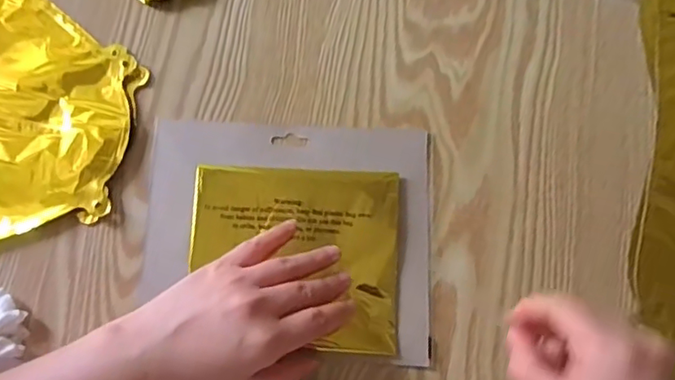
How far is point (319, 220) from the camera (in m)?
0.376
